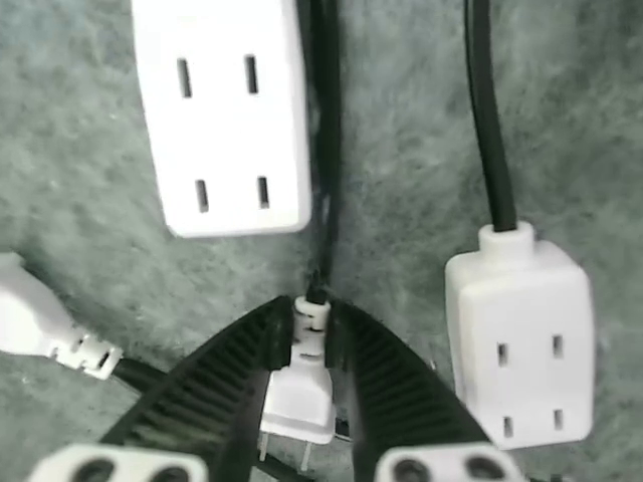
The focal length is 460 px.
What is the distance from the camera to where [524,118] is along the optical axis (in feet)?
0.34

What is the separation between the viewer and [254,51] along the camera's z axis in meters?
0.08

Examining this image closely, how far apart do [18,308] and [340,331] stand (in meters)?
0.08

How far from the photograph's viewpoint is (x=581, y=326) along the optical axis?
0.10 m

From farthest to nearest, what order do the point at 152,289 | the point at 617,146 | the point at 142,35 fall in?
1. the point at 152,289
2. the point at 617,146
3. the point at 142,35

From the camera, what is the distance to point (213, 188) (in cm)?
9.4

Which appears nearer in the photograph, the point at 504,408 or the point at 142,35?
the point at 142,35

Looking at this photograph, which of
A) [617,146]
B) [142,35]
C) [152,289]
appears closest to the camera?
[142,35]

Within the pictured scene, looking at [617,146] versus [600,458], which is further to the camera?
[600,458]

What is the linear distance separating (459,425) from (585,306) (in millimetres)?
43

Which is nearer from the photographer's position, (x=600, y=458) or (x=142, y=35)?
(x=142, y=35)

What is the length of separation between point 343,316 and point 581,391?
0.197ft

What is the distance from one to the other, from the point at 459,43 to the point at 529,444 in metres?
0.10

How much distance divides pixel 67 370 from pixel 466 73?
13.8 centimetres

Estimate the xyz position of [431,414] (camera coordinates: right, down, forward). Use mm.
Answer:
(22, 34, 87)

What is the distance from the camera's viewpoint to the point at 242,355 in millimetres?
102

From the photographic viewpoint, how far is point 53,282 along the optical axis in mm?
127

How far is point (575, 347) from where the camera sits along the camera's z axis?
106mm

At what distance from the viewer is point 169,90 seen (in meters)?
0.09

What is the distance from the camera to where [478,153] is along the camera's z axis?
107 mm

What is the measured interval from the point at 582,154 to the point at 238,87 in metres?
0.08

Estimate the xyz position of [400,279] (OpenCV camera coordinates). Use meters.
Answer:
(0.022, 0.012, 0.122)

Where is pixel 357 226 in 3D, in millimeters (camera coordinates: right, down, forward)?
(10, -3, 116)
